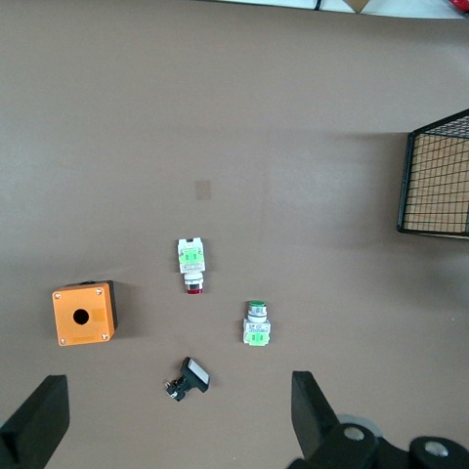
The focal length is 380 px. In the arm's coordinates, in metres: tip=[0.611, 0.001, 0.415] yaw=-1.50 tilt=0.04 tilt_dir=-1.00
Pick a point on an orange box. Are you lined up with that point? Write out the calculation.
Orange box: at (84, 310)
Going straight down, the gripper lands at: (190, 262)
Offset right in the picture ≈ -0.150 m
Offset up in the picture ≈ -0.060 m
Picture right, in the arm's axes = (cos(yaw), sin(yaw)) = (cos(-1.50), sin(-1.50)) = (0.071, -0.997)
Picture up, in the arm's axes = (-sin(yaw), cos(yaw)) = (0.997, 0.071)
Move = offset right · picture right + offset up · picture up = -0.150 · (0.071, -0.997) + (-0.060) · (0.997, 0.071) = (-0.070, 0.145) m
New position = tip + move = (0.611, 0.001) + (-0.070, 0.145) = (0.541, 0.146) m
Length of the move = √((-0.070)² + 0.145²) = 0.161 m
Lined up (within 0.02 m)? 0.161 ≥ 0.02, so no
